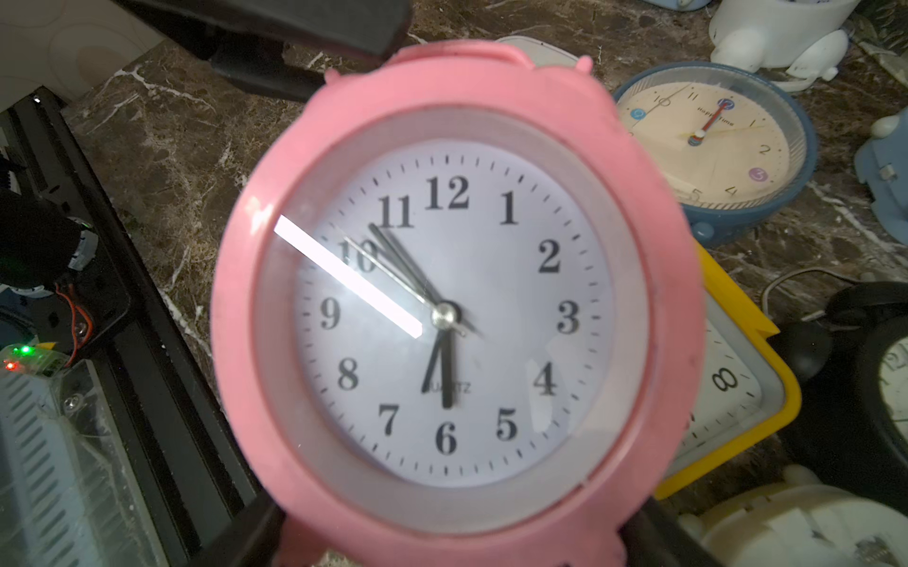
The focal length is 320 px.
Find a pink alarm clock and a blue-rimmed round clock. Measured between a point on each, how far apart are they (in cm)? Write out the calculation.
Pink alarm clock: pixel (458, 317), depth ≈ 7.2 cm
Blue-rimmed round clock: pixel (726, 134), depth ≈ 21.1 cm
Gap across the image ≈ 20.7 cm
Depth gap = 21.1 - 7.2 = 13.9 cm
Straight-line distance = √(gap across the image² + depth gap²) = √(20.7² + 13.9²) = 24.9 cm
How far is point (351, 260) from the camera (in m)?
0.074
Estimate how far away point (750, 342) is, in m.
0.154
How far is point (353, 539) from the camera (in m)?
0.064
